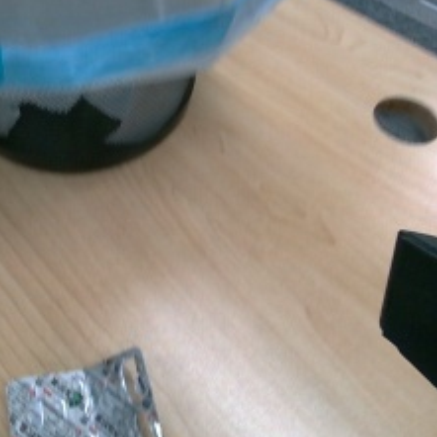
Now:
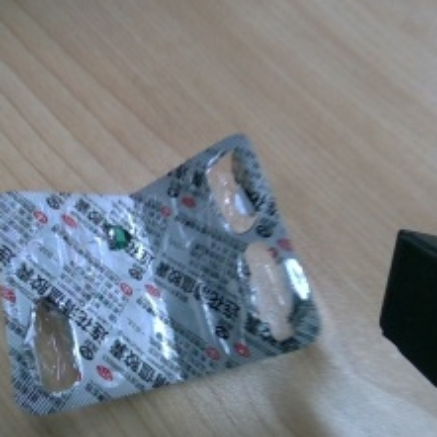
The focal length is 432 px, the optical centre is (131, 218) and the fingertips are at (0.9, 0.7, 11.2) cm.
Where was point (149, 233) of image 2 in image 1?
[92, 395]
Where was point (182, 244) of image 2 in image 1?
[109, 405]
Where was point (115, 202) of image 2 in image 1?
[74, 375]
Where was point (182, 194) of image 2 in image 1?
[109, 376]
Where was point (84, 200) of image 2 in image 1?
[55, 378]
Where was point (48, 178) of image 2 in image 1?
[36, 356]
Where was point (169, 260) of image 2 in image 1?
[102, 412]
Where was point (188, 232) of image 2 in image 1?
[111, 398]
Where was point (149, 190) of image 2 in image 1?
[93, 368]
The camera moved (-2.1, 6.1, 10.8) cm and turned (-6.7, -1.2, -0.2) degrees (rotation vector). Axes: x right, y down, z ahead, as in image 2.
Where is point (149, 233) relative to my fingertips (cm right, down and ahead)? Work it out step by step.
Same point in image 1: (92, 395)
Lens distortion: small
Without the rotation = (92, 395) rotated by (6.7, 1.2, 0.2) degrees = (102, 338)
Shift in y = 338 - 233 = 105 px
Pixels from centre = 338 - 218 = 120 px
Depth = (focal length × move down - pixels from centre × move ahead) / shift = (432 × 6.1 - 120 × 10.8) / 105 = (2635.2 - 1296) / 105 = 1339.2 / 105 = 12.8 cm
Right of the camera = (x - centre x) × depth / focal length = (149 - 131) × 12.8 / 432 = 0.5 cm
Down from the camera = (y - centre y) × depth / focal length = (233 - 218) × 12.8 / 432 = 0.4 cm
Offset = (right, down, depth) - fingertips = (0.5, 0.4, 12.8) - (0.9, 0.7, 11.2) = (-0.4, -0.3, 1.6) cm
Between the fingers? no
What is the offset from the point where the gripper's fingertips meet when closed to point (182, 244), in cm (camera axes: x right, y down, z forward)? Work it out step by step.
Same point in image 1: (109, 405)
Lens distortion: small
Without the rotation = (109, 405) rotated by (6.7, 1.2, 0.2) degrees = (118, 347)
Shift in y = 347 - 244 = 103 px
Pixels from centre = 347 - 218 = 129 px
Depth = (focal length × move down - pixels from centre × move ahead) / shift = (432 × 6.1 - 129 × 10.8) / 103 = (2635.2 - 1393.2) / 103 = 1242 / 103 = 12.1 cm
Right of the camera = (x - centre x) × depth / focal length = (182 - 131) × 12.1 / 432 = 1.4 cm
Down from the camera = (y - centre y) × depth / focal length = (244 - 218) × 12.1 / 432 = 0.7 cm
Offset = (right, down, depth) - fingertips = (1.4, 0.7, 12.1) - (0.9, 0.7, 11.2) = (0.5, 0.0, 0.9) cm
Between the fingers? maybe
